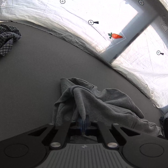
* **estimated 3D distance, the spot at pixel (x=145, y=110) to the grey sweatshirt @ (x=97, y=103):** 512 millimetres
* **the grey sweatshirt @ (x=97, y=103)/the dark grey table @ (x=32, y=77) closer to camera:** The grey sweatshirt
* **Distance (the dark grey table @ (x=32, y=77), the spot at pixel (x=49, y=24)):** 384 millimetres
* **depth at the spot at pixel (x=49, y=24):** 452 millimetres
